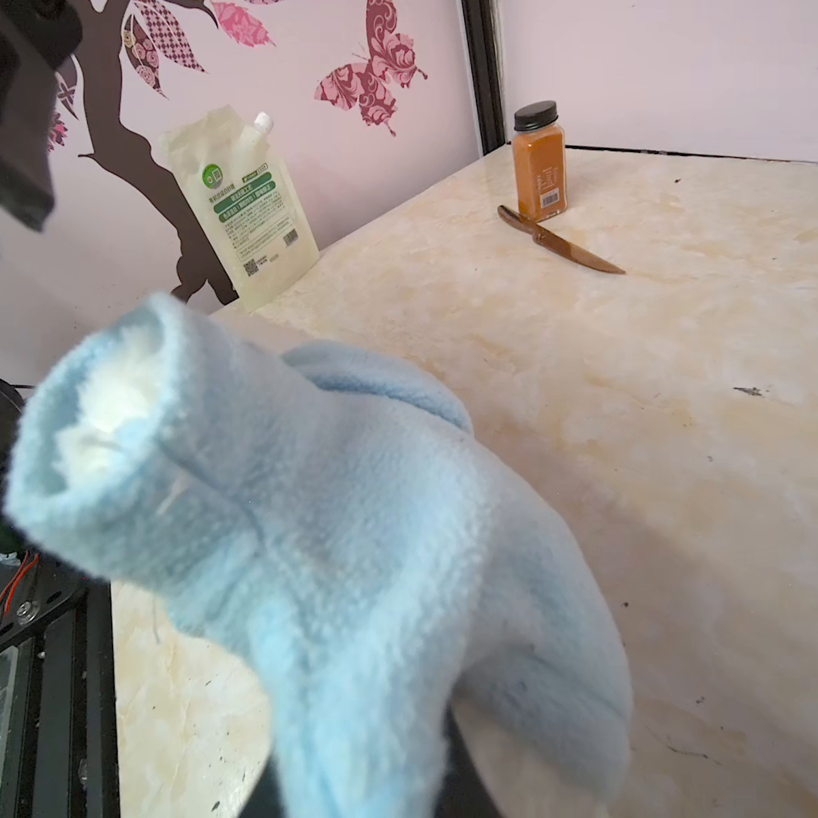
Could you tell me the width of the spice jar?
Answer: about 52 mm
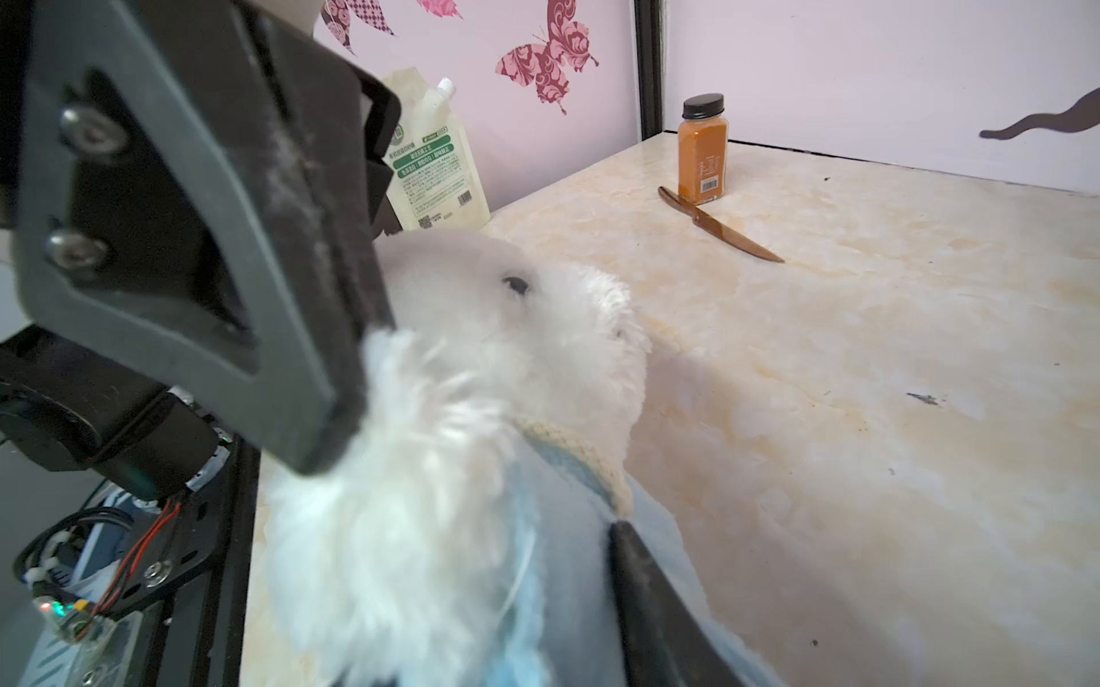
Could you tell me the width of the orange spice jar?
Answer: about 50 mm
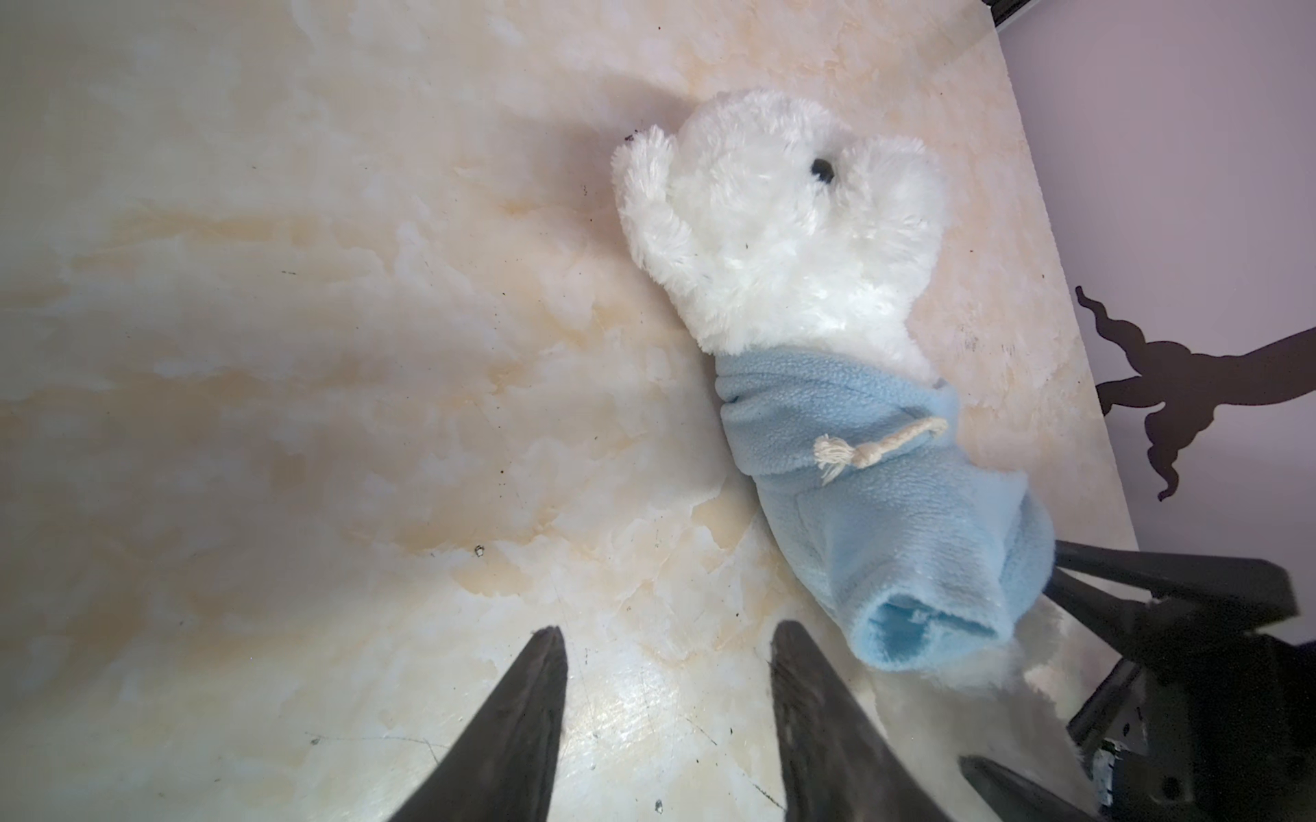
Could you tell me the width of the light blue shirt?
Answer: about 82 mm
